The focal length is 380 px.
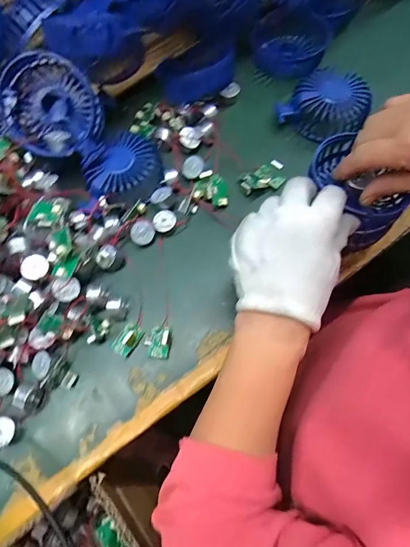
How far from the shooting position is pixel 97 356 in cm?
35.6

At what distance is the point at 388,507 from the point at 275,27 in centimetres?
51.5

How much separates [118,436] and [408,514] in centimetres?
22.6

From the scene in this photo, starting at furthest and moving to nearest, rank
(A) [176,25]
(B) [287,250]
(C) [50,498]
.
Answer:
(A) [176,25] → (C) [50,498] → (B) [287,250]

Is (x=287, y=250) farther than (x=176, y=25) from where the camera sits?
No

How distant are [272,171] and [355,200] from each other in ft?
0.349

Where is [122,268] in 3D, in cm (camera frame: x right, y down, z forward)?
(-8.3, -0.6, 38.5)

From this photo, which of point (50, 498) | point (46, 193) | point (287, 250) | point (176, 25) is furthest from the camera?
point (176, 25)

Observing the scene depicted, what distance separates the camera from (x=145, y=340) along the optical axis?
0.354 meters

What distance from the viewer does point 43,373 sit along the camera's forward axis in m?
0.340

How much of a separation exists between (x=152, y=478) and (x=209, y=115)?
757 millimetres

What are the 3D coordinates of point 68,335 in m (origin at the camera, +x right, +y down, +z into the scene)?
(-0.123, 0.056, 0.342)

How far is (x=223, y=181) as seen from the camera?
0.406 meters

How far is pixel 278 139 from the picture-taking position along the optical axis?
0.438 m

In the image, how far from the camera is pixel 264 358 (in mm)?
260

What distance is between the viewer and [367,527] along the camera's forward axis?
185 mm

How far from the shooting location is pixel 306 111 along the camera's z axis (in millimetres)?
420

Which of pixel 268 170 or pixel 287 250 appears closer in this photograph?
pixel 287 250

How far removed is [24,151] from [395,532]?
40.5cm

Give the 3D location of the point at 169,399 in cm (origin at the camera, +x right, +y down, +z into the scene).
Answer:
(-3.1, 11.1, 33.4)

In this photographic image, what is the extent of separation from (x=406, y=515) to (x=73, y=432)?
0.875ft

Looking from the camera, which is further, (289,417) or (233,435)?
(289,417)

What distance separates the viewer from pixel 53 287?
342mm
